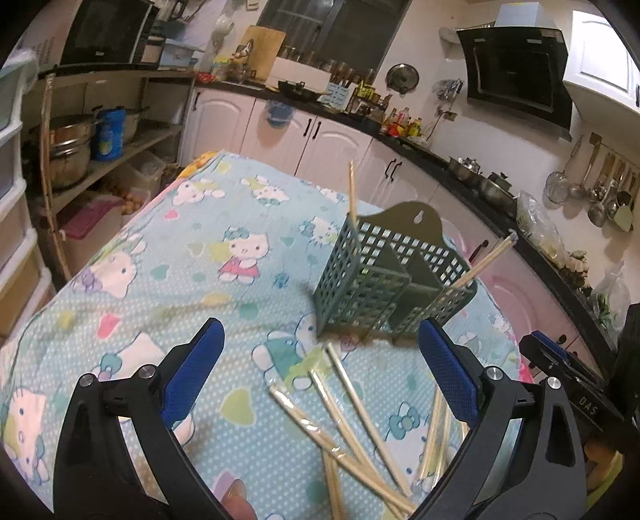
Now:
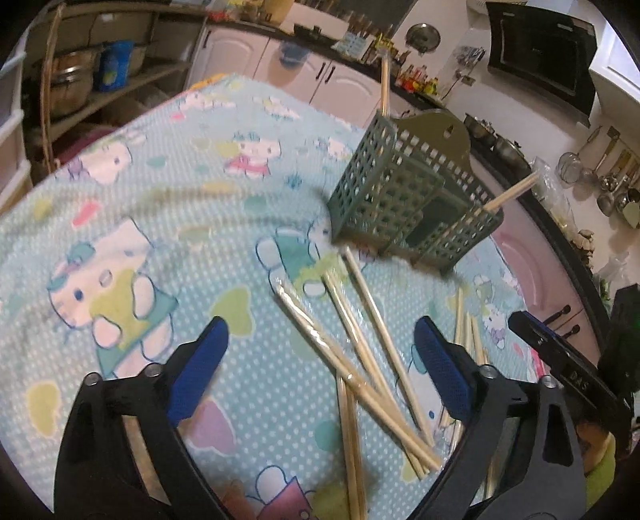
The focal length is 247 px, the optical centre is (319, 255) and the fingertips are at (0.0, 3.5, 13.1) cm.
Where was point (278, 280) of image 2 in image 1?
[271, 380]
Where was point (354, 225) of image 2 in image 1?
[334, 321]
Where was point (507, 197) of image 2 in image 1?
[479, 269]
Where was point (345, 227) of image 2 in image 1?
[327, 324]
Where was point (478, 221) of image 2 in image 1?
[451, 297]
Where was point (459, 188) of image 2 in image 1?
[431, 270]
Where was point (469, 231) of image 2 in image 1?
[444, 307]
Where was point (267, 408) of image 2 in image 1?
[269, 474]
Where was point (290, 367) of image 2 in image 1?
[285, 445]
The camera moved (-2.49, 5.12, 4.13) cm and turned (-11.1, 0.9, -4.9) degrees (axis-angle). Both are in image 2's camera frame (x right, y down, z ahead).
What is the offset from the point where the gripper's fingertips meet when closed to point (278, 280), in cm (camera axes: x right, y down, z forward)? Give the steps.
In image 1: (271, 380)
Lens distortion: too large to triangulate
Depth by eye ≈ 18.1 cm
Right of the camera = (x - centre x) × depth / focal length = (278 - 319) × 18.1 / 247 = -3.0 cm
Down from the camera = (y - centre y) × depth / focal length = (280 - 255) × 18.1 / 247 = 1.8 cm
From the fingertips = (right, down, depth) - fingertips = (-3.0, 1.8, 18.1) - (0.0, 3.5, 13.1) = (-3.0, -1.7, 5.0) cm
Between the fingers? no
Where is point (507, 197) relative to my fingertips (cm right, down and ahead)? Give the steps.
In image 1: (479, 269)
Lens distortion: too large to triangulate
Depth by eye ≈ 22.3 cm
Right of the camera ≈ 22.2 cm
Down from the camera ≈ -6.8 cm
From the fingertips = (right, down, depth) - fingertips = (22.2, -6.8, 22.3) - (0.0, 3.5, 13.1) = (22.2, -10.3, 9.2) cm
Between the fingers? no
